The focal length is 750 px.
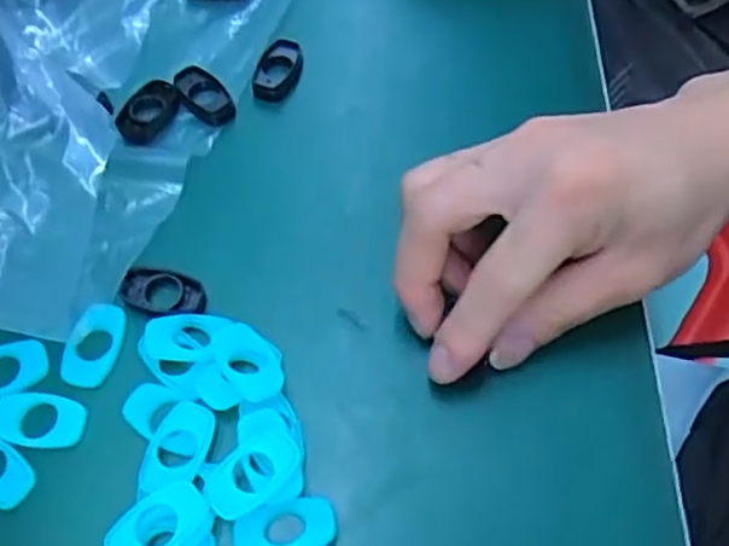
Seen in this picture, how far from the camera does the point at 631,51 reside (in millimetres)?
525

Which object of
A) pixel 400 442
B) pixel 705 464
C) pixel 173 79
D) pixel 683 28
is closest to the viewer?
pixel 400 442

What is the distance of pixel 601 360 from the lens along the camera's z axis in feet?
0.893

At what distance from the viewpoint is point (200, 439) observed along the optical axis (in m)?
0.256

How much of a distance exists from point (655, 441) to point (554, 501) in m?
0.042

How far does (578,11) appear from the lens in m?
0.379

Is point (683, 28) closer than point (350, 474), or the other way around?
point (350, 474)

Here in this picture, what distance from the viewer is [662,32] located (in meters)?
0.525

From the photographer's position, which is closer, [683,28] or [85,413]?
[85,413]

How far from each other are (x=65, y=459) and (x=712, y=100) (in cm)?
26.3

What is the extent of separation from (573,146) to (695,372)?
0.261 metres

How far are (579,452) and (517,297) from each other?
0.066 m

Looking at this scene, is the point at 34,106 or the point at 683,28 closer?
the point at 34,106

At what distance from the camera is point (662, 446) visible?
262 mm

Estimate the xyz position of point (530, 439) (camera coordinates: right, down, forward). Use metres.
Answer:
(0.060, 0.060, 0.269)

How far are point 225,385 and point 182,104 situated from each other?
141 mm

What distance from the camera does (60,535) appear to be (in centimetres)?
24.8

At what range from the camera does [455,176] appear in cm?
25.5

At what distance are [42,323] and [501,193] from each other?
170mm

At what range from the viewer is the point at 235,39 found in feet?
1.179

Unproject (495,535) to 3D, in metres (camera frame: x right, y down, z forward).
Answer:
(0.044, 0.089, 0.253)

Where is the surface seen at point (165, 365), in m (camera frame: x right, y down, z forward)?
(-0.072, 0.033, 0.270)

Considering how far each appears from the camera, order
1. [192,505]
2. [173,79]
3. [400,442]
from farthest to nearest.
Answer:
[173,79]
[400,442]
[192,505]
